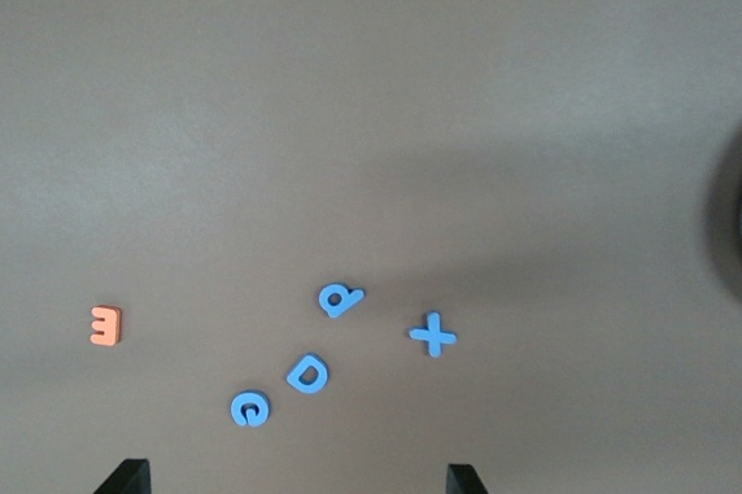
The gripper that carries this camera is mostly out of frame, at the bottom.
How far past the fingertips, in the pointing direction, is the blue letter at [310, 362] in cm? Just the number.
25.7
